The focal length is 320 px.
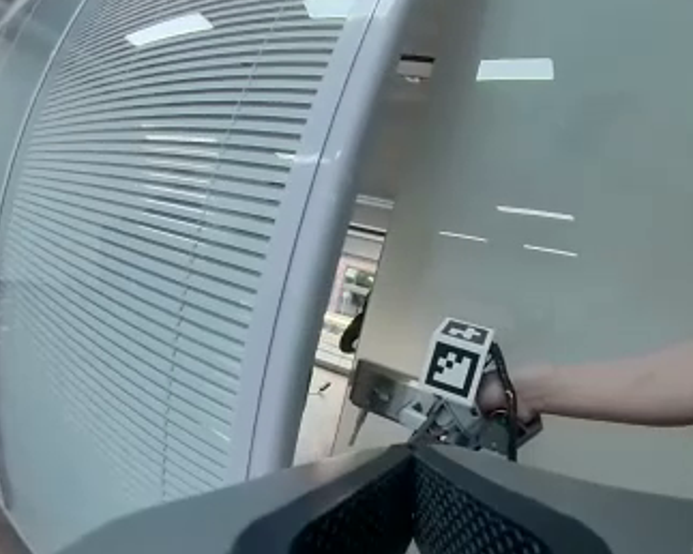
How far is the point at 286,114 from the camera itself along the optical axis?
0.411 meters

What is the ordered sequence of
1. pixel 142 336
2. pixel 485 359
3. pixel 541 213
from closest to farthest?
pixel 485 359, pixel 142 336, pixel 541 213

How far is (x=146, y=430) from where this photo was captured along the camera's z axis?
476mm

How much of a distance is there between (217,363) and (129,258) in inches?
9.75

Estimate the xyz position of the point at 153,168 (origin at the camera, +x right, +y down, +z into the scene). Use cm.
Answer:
(-32.0, -17.5, 50.0)

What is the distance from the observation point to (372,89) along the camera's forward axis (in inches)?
14.56

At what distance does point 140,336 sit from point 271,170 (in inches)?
12.99

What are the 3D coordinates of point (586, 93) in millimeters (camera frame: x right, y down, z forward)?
(909, -747, 958)

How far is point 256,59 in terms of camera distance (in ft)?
1.452

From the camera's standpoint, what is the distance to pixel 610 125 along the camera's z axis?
0.921 m

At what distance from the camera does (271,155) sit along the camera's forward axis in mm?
413

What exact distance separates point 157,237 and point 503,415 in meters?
0.546

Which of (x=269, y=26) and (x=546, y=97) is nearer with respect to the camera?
(x=269, y=26)

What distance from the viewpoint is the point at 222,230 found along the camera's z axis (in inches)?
17.04

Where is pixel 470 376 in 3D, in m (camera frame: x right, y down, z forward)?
(0.143, 0.118, 0.349)

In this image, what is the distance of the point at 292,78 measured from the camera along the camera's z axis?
0.414m

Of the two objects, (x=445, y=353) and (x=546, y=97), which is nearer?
(x=445, y=353)

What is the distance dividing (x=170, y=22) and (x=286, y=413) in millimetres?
754

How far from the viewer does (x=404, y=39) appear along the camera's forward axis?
377 millimetres

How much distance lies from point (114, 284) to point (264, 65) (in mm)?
424

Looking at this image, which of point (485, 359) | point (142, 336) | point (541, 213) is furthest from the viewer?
point (541, 213)

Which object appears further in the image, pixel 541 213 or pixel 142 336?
pixel 541 213

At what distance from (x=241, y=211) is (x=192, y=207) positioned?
0.093 metres
